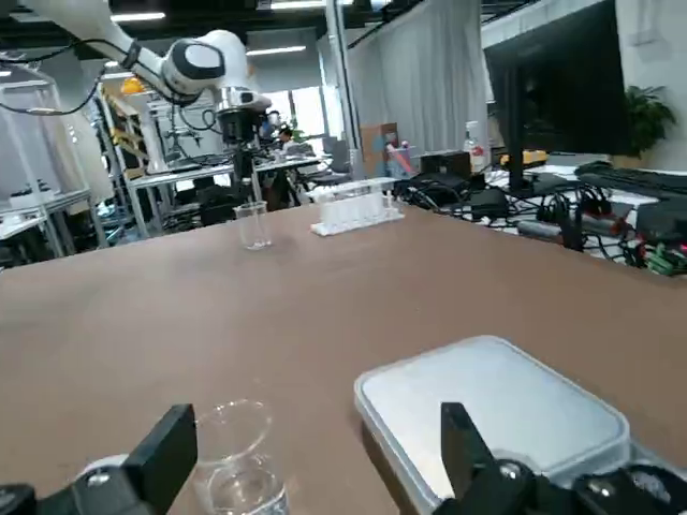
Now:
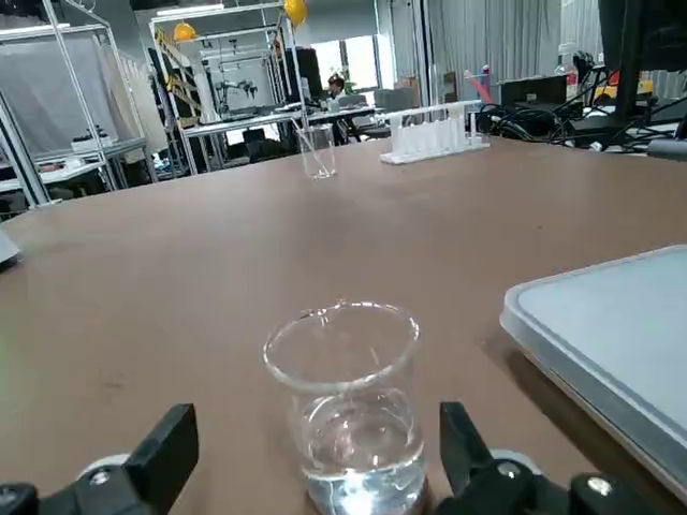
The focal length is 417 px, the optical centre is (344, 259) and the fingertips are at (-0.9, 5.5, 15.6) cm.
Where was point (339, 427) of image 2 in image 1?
[233, 485]
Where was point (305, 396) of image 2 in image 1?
[206, 469]
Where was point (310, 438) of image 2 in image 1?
[211, 496]
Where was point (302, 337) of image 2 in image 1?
[209, 426]
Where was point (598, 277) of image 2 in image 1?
[422, 364]
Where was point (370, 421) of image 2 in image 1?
[254, 478]
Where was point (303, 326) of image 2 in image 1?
[209, 419]
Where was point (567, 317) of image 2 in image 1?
[389, 400]
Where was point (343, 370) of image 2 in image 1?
[230, 448]
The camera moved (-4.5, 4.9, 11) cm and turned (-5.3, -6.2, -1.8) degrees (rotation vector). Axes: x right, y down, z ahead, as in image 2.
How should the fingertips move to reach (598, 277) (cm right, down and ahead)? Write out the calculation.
Same point in image 1: (422, 364)
Lens distortion: small
Corrected for the turn = (422, 364) rotated by (5.3, 6.2, 1.8) degrees = (465, 329)
Parallax in x = 465 − 598 = -133 px
Pixels from centre = 465 − 344 = 121 px
Depth = (focal length × move right − pixels from centre × move ahead) ÷ parallax = (417 × (-4.5) − 121 × 11) ÷ (-133) = (-1876.5 − 1331) ÷ (-133) = -3207.5 ÷ (-133) = 24.1 cm
Right of the camera = (x − centre x) × depth ÷ focal length = (598 − 344) × 24.1 ÷ 417 = 14.7 cm
Down from the camera = (y − centre y) × depth ÷ focal length = (277 − 259) × 24.1 ÷ 417 = 1.0 cm
Offset = (right, down, depth) − fingertips = (14.7, 1.0, 24.1) − (-0.9, 5.5, 15.6) = (15.6, -4.5, 8.5) cm
Is that point where the fingertips would close? no
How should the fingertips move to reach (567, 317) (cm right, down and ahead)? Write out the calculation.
Same point in image 1: (389, 400)
Lens distortion: small
Corrected for the turn = (389, 400) rotated by (5.3, 6.2, 1.8) degrees = (430, 362)
Parallax in x = 430 − 567 = -137 px
Pixels from centre = 430 − 344 = 86 px
Depth = (focal length × move right − pixels from centre × move ahead) ÷ parallax = (417 × (-4.5) − 86 × 11) ÷ (-137) = (-1876.5 − 946) ÷ (-137) = -2822.5 ÷ (-137) = 20.6 cm
Right of the camera = (x − centre x) × depth ÷ focal length = (567 − 344) × 20.6 ÷ 417 = 11.0 cm
Down from the camera = (y − centre y) × depth ÷ focal length = (317 − 259) × 20.6 ÷ 417 = 2.9 cm
Offset = (right, down, depth) − fingertips = (11.0, 2.9, 20.6) − (-0.9, 5.5, 15.6) = (11.9, -2.6, 5.0) cm
Is that point where the fingertips would close? no
